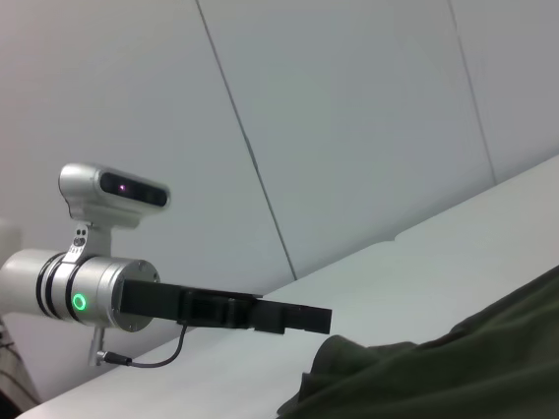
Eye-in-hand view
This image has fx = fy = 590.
**How far away from the viewer does the spot at pixel <301, 345> sit?
A) 69.4 centimetres
B) 126.1 centimetres**
A

**nearer the camera? the spot at pixel <65, 58> or the spot at pixel <342, 357>
A) the spot at pixel <65, 58>
B) the spot at pixel <342, 357>**
B

**Depth to the spot at pixel <487, 30>, please.
A) 34.1 centimetres
B) 57.8 centimetres
C) 97.8 centimetres
D) 20.2 centimetres**
C

**For this image, determine the depth of the spot at pixel <400, 146>.
A) 96.1 centimetres
B) 57.4 centimetres**
A

**From this vantage point, how far off is the spot at pixel <250, 29>?
A) 52.8 centimetres
B) 85.3 centimetres**
B

**Measure how far the spot at pixel <65, 58> and the spot at pixel <301, 345> are from each other.
A) 47.4 centimetres
B) 77.6 centimetres**
A

**Could you tell me how far apart the spot at pixel <487, 30> and the spot at pixel <402, 232> really are?
A) 35.7 centimetres
B) 21.5 centimetres**
A

**What's the distance to the spot at pixel <402, 232> from the camera position?
A) 94.9 centimetres
B) 199.6 centimetres**
A

